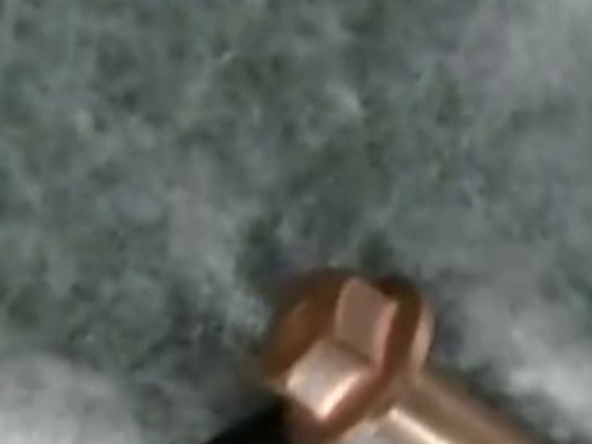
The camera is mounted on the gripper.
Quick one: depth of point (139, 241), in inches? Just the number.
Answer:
4.3
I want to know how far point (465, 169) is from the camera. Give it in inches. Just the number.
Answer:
4.4
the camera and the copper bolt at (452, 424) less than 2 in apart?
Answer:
nope
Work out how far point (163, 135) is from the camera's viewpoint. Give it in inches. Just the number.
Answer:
4.2
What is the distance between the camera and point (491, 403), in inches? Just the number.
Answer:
4.6
